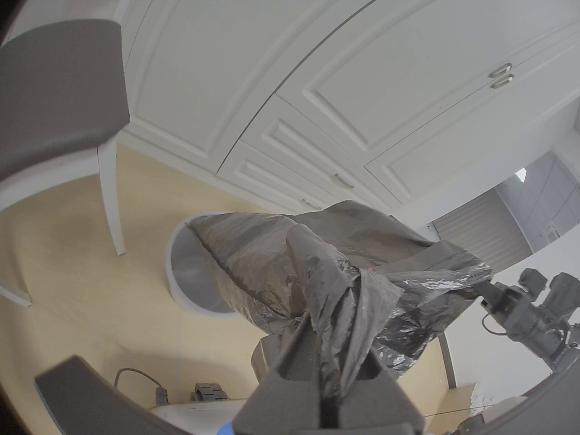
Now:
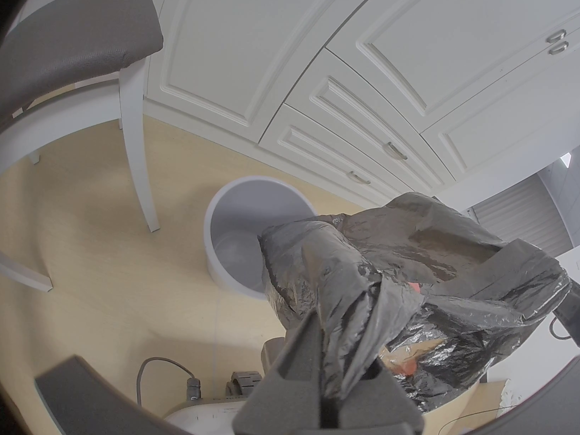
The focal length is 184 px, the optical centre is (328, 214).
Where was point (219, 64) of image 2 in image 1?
[182, 102]
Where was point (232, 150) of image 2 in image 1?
[193, 178]
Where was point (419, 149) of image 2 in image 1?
[364, 179]
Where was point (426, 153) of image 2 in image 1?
[371, 182]
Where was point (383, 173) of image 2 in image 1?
[333, 200]
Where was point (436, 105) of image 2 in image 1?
[378, 141]
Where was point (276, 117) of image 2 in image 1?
[233, 152]
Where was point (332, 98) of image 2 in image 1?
[282, 137]
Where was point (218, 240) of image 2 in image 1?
[178, 264]
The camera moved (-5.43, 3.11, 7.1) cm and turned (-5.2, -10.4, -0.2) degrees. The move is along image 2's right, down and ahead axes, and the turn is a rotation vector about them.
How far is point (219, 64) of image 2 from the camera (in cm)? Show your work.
Same point in image 1: (182, 102)
Lens distortion: too large to triangulate
Estimated depth ≈ 33.4 cm
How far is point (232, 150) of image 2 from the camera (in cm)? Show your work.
Same point in image 1: (193, 178)
Lens distortion: too large to triangulate
Estimated depth ≈ 59.1 cm
